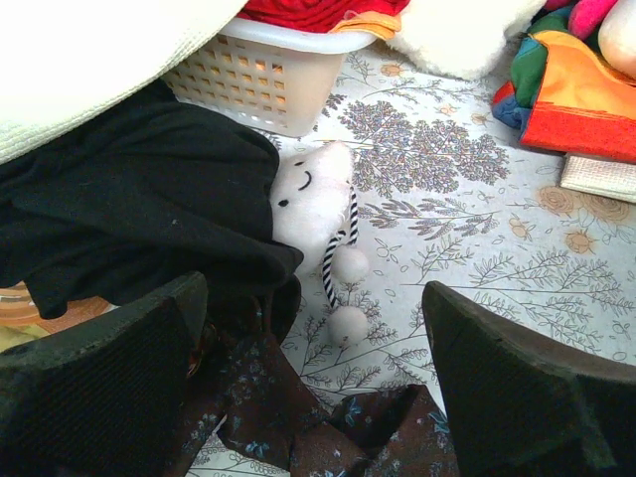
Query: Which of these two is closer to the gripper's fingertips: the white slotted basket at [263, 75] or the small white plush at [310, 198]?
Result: the small white plush
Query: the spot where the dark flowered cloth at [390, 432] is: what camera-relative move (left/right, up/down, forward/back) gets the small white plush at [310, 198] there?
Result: 4.3 centimeters right, 12.9 centimeters down, 3.5 centimeters back
